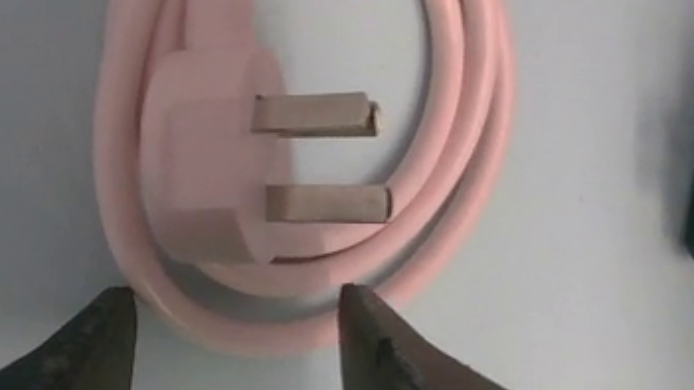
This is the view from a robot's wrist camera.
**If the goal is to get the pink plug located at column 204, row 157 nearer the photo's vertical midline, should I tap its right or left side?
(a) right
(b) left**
b

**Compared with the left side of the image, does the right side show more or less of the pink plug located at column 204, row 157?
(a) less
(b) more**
a

